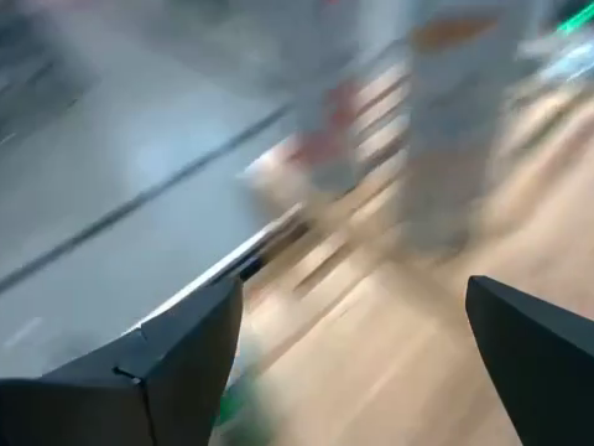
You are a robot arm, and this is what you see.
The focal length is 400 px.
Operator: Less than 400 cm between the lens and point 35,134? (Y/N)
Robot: Y.
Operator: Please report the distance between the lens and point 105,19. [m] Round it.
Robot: Maybe 3.41 m.
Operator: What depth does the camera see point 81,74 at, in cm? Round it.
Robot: About 281 cm.
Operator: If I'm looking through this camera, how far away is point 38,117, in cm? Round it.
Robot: I'd say 250 cm.
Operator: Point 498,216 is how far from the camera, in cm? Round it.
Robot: It's roughly 25 cm from the lens.
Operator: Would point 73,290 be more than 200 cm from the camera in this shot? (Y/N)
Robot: N.
